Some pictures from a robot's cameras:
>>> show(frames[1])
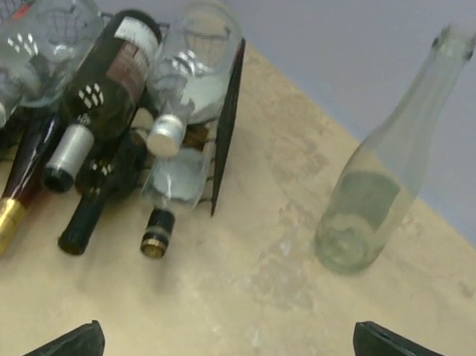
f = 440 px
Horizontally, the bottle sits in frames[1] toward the right.
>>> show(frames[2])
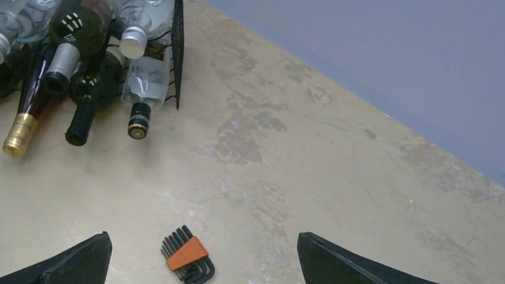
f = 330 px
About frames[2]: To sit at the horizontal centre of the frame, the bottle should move right.
